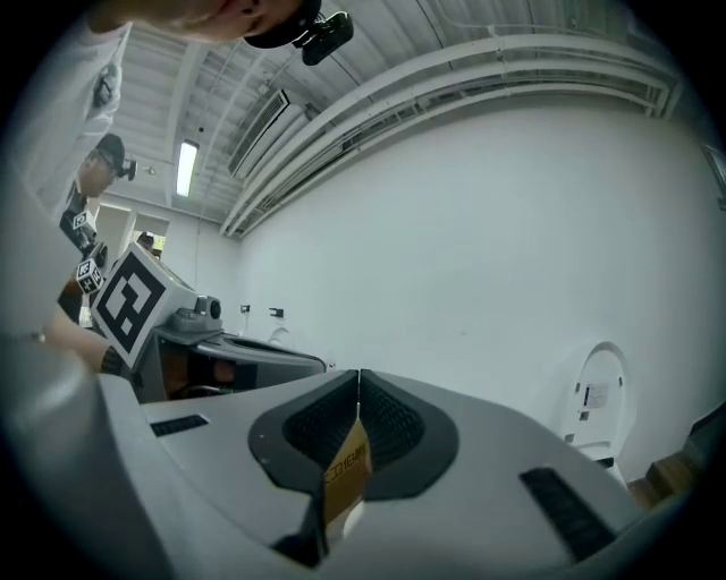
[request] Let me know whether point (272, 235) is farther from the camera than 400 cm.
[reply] no
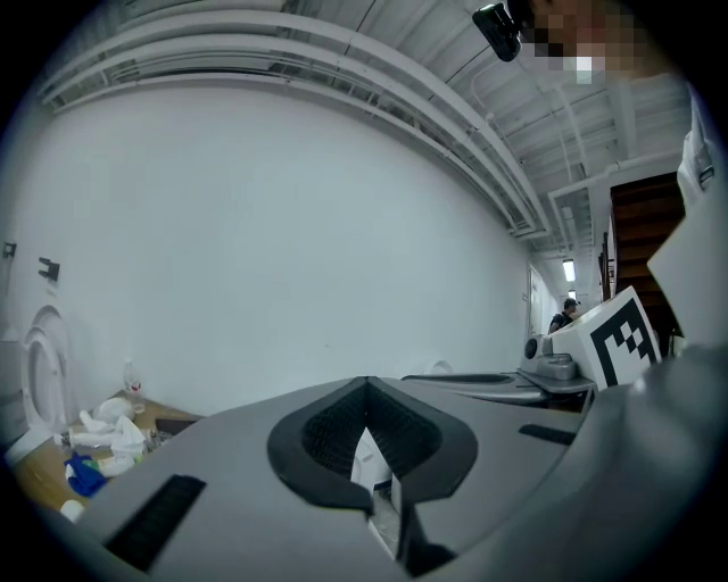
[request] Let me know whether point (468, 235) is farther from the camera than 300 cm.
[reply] no
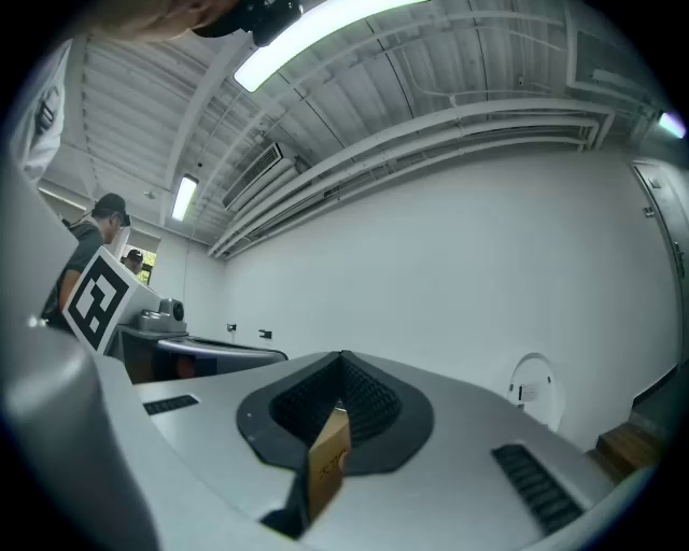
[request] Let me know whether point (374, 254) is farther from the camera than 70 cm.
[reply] yes
